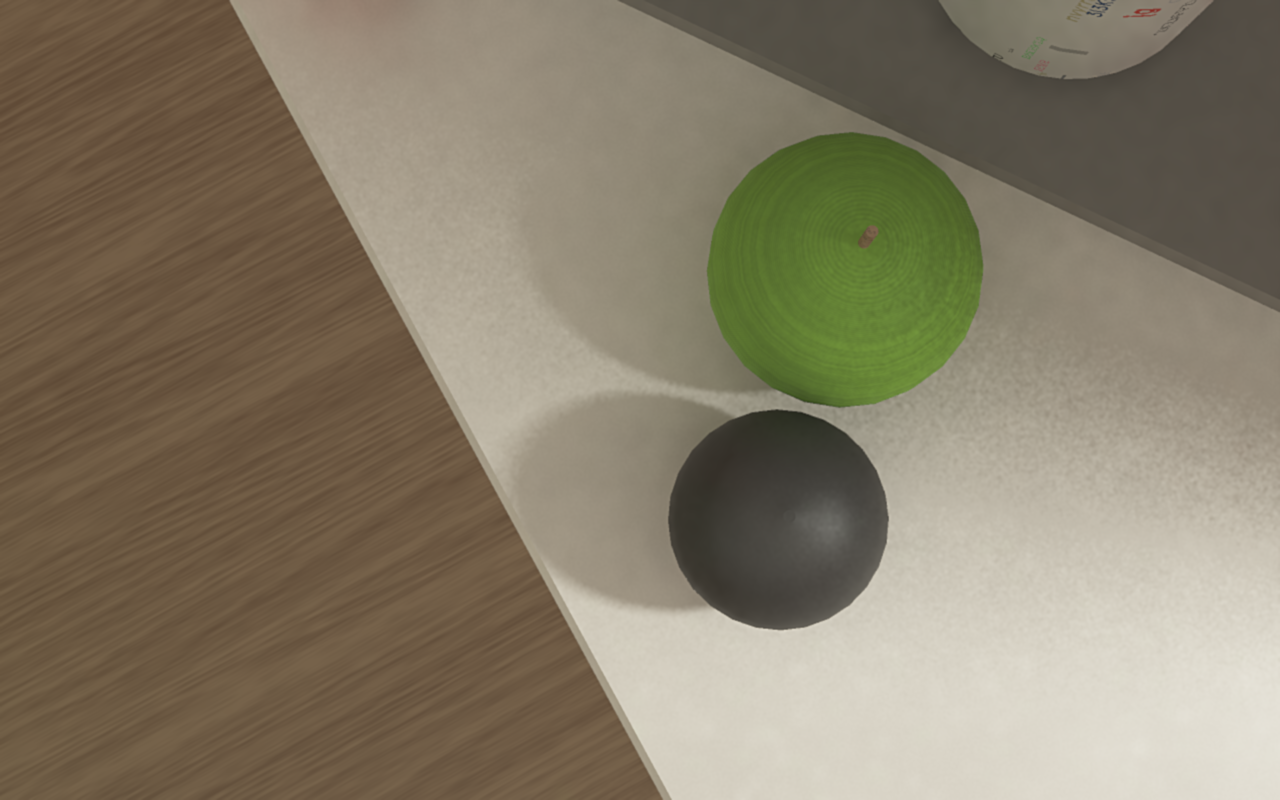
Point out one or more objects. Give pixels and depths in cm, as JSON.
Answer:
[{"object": "ball", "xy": [778, 519], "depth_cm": 28.7}]

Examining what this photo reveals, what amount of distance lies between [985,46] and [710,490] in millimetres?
132

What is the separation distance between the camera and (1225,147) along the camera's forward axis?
0.339 metres

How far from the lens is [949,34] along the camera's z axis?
342 millimetres

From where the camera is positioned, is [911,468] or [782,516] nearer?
[782,516]

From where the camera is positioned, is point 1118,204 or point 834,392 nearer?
point 834,392

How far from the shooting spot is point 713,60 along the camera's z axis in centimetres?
34.9

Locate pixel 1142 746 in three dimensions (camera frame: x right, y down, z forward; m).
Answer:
(0.122, 0.084, 0.330)

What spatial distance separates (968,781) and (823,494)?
92 mm

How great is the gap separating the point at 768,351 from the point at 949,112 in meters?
0.089

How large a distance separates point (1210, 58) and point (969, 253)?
10.1cm

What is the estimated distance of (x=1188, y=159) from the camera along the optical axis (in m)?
0.339

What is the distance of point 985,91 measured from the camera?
0.340 meters

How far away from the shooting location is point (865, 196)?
28.8 centimetres

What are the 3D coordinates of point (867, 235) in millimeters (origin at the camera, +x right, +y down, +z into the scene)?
(46, -33, 275)

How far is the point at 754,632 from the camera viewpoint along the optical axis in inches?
13.12

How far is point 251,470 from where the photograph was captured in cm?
109.6
